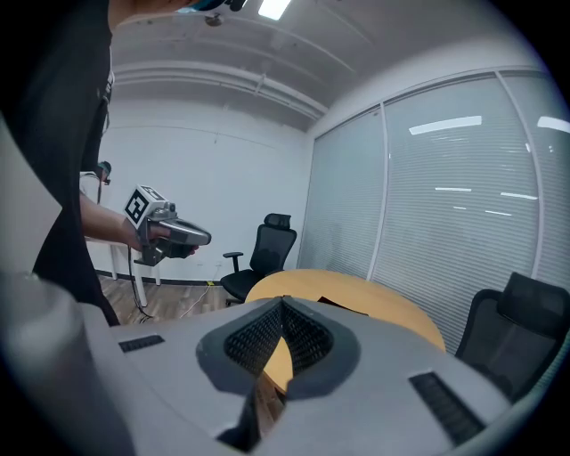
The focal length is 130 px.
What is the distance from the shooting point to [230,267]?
1687 millimetres

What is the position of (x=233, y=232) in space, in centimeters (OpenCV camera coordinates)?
(-66.4, 3.2, 164.3)

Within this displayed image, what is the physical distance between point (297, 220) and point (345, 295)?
131.7 centimetres

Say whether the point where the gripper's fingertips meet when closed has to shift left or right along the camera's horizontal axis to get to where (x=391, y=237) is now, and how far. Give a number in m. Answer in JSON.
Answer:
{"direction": "right", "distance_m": 0.777}

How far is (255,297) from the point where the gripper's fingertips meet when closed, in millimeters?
538

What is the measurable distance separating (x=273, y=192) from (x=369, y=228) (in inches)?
48.69

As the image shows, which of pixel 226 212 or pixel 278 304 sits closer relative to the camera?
pixel 278 304

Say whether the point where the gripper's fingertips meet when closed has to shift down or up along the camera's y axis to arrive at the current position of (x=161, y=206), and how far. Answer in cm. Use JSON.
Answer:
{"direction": "up", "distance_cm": 10.3}

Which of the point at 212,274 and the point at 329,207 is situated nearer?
the point at 329,207

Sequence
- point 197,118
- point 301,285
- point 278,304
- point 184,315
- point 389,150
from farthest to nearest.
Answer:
point 197,118
point 184,315
point 389,150
point 301,285
point 278,304

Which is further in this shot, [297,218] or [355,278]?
[297,218]

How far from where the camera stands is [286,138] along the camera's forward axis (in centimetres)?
177.1

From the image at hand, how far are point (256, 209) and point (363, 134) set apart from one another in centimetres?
147.9

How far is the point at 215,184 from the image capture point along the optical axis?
4.915 ft

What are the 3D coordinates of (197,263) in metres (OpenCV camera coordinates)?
(-1.132, 0.431, 1.508)

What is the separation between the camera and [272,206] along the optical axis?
177.8 cm

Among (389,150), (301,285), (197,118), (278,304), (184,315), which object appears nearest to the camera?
(278,304)

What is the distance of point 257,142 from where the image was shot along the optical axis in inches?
64.20

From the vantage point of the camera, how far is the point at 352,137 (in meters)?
1.170

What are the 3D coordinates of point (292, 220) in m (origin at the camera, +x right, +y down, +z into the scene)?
(0.093, -0.127, 1.869)

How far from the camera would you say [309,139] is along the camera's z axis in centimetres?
183.3

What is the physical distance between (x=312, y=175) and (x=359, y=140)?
0.778 metres

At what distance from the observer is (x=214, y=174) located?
4.846 feet

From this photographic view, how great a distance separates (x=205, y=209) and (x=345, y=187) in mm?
1610

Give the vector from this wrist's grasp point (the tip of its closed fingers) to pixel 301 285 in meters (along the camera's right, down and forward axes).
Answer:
(0.099, 0.277, 0.648)

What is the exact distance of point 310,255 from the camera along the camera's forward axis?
1.680 meters

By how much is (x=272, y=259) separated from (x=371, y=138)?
154.9cm
